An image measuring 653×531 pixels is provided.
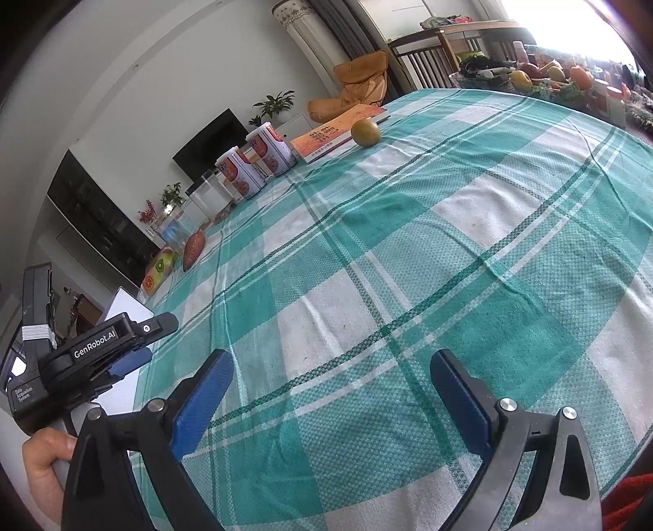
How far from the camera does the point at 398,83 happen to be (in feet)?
5.751

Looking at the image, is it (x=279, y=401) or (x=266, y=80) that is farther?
(x=266, y=80)

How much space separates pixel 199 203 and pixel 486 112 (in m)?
0.617

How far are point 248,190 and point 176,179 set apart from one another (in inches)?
107.68

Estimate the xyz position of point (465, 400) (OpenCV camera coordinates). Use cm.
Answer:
(4.9, 4.3, 7.4)

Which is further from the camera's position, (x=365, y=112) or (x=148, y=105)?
(x=148, y=105)

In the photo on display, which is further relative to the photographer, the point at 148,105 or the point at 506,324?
the point at 148,105

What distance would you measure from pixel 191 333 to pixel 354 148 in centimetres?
39.8

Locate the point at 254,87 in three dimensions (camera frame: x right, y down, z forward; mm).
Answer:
(-849, -2151, 2082)

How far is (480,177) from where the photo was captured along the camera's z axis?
20.0cm

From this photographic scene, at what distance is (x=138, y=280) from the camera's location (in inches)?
111.07

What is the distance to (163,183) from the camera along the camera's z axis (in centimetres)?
239.2

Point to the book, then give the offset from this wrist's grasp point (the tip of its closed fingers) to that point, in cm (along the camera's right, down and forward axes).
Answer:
(335,133), offset (0.9, -33.9, 32.3)

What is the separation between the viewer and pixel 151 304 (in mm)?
506

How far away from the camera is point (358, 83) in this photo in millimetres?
1716

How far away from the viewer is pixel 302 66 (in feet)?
6.733

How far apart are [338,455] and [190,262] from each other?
0.482 m

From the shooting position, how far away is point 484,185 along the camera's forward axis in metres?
0.190
